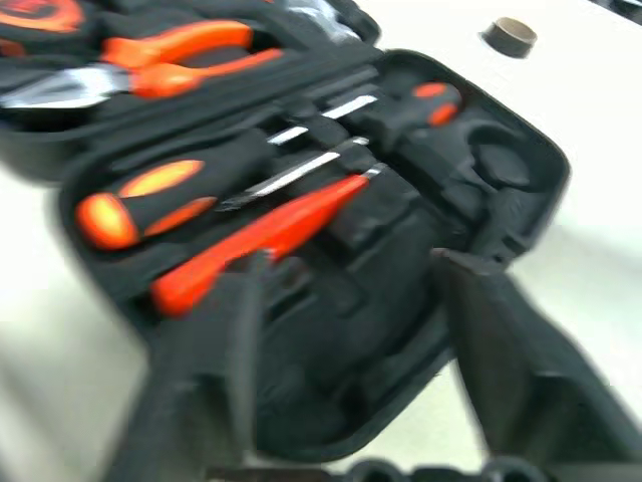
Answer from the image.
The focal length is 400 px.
Query: Would you say the spot at (448, 239) sits under 40 centimetres away from the camera? Return a boolean.
Result: True
Query: Find the depth of the small tape roll seen at (508, 37). Use centimeters.
Result: 35.7 centimetres.
Query: The spot at (584, 390) vs the spot at (406, 321): is the first one nearer the camera? Return a boolean.
Result: True
